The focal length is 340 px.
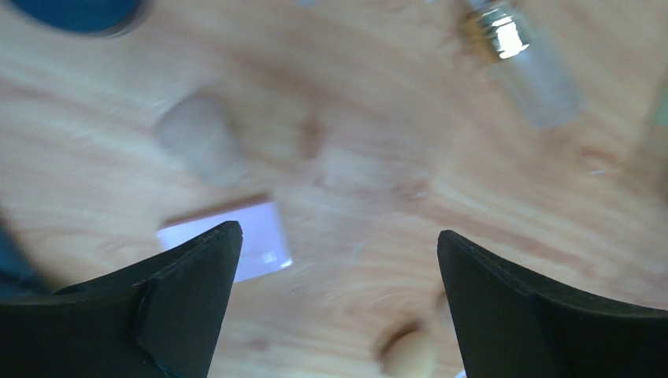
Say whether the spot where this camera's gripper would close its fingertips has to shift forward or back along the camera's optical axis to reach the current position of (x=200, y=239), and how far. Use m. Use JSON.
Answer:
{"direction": "back", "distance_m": 0.028}

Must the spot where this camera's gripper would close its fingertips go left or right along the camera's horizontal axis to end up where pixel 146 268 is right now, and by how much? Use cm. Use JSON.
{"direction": "left", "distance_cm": 5.2}

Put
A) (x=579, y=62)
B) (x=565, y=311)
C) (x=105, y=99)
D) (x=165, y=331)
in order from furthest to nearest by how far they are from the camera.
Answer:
(x=579, y=62), (x=105, y=99), (x=165, y=331), (x=565, y=311)

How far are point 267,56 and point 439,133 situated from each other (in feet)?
0.437

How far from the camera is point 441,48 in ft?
0.767

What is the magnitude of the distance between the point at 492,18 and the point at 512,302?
0.194 metres

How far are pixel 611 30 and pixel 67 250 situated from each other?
0.423 metres

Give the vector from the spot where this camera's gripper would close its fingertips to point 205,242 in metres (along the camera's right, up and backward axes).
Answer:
(-0.045, 0.001, 0.034)

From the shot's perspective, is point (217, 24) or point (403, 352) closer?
point (217, 24)

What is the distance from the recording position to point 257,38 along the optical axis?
20.2cm

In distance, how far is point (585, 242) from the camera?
33.5 centimetres

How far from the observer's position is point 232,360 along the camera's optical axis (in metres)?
0.267

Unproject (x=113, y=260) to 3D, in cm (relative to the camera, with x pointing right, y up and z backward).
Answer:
(-14.7, -4.4, -21.9)

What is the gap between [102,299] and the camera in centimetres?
6.6

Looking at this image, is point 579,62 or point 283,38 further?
point 579,62

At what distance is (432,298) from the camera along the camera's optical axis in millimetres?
303

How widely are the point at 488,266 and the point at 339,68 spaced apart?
0.164 m

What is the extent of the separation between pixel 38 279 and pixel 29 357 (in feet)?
0.692

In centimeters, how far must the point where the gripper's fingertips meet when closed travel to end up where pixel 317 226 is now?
10.3

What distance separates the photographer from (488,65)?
24.6cm

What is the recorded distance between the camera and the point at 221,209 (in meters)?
0.228

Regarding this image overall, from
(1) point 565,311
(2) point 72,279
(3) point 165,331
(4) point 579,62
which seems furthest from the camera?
(4) point 579,62

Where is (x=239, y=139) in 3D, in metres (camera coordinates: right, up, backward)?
(-0.064, 0.034, -0.217)

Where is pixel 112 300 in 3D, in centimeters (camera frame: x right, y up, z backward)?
(-4.6, -2.2, -6.8)

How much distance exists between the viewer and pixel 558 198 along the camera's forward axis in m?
0.307

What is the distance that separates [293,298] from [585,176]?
11.09 inches
